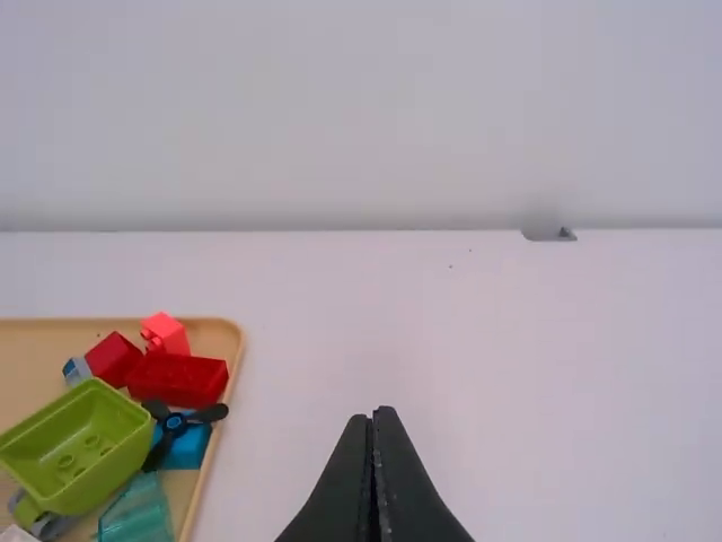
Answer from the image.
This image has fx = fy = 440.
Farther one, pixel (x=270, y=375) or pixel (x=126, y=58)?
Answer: pixel (x=126, y=58)
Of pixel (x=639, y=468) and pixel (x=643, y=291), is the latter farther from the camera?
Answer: Yes
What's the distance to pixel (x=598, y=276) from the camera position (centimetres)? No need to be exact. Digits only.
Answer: 48
